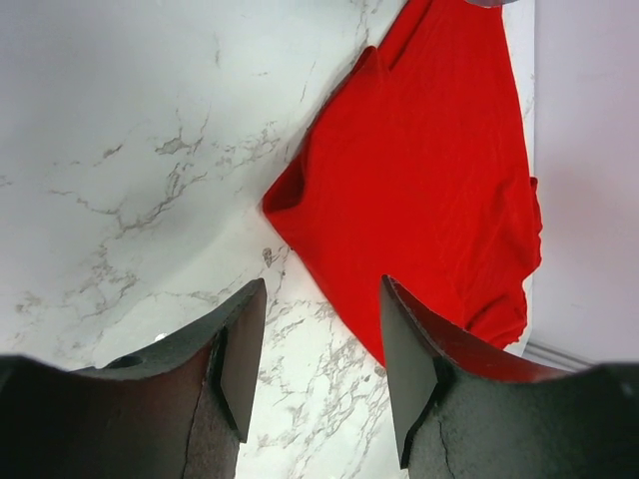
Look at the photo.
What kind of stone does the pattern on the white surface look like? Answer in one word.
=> Marble
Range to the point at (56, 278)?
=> 125 millimetres
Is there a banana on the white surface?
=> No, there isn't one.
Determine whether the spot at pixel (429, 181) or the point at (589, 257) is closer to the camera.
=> the spot at pixel (429, 181)
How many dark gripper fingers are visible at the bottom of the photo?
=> Two fingers
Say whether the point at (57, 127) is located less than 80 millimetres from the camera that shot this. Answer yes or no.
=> no
